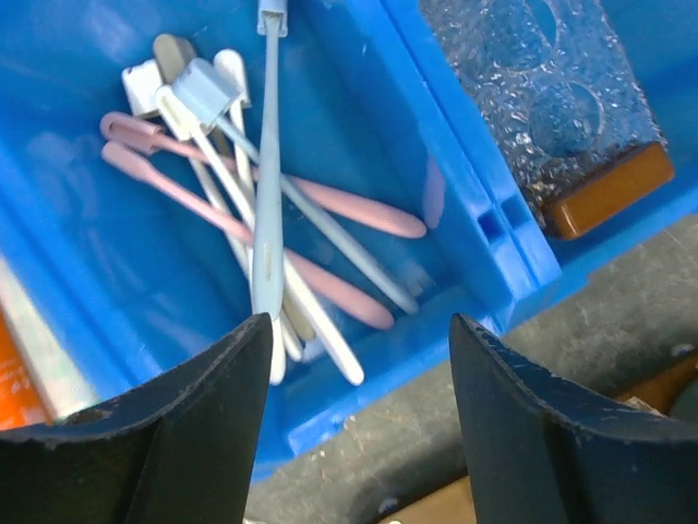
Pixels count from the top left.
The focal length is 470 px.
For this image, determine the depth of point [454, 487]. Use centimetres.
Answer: 28.8 centimetres
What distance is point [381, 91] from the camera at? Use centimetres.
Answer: 20.1 centimetres
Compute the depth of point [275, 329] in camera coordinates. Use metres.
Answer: 0.263 metres
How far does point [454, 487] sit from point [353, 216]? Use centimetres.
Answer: 17.7 centimetres
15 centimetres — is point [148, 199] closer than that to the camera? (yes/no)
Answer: no
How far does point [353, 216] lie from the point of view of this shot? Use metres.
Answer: 0.272 metres
